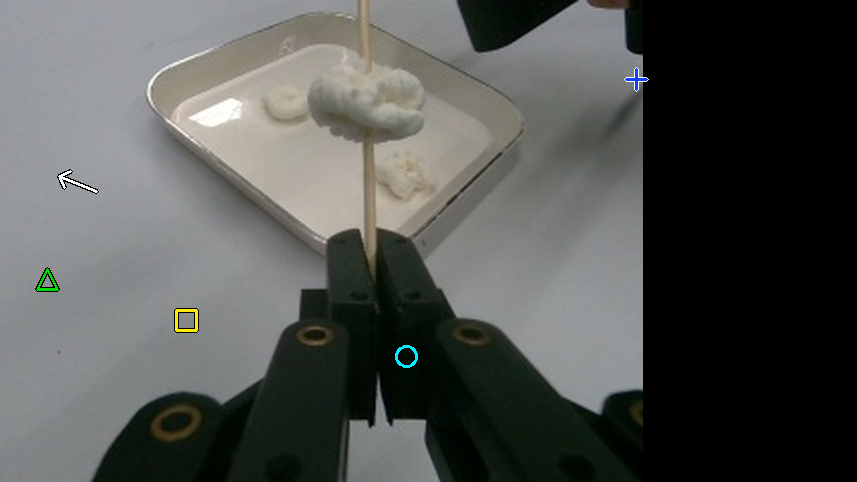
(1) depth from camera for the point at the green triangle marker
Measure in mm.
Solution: About 153mm from the camera.
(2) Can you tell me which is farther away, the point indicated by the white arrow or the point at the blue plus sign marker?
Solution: I think the point at the blue plus sign marker.
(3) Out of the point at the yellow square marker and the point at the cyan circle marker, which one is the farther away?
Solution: The point at the yellow square marker, by depth.
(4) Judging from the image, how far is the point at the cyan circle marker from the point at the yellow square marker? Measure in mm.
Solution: Roughly 98mm in a straight line.
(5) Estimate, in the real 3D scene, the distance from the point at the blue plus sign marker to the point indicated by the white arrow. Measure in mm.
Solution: Around 366mm, point to point.
